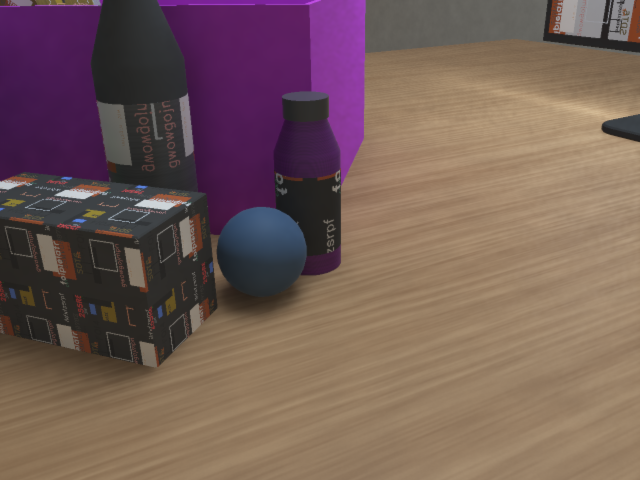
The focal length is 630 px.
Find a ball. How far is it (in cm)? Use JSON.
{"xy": [261, 251], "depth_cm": 37.1}
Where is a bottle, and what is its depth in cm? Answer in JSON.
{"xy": [310, 178], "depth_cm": 40.1}
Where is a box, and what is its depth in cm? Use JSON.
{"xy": [104, 265], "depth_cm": 31.8}
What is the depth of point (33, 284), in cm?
34.3
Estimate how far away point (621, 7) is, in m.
0.780
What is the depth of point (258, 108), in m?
0.448
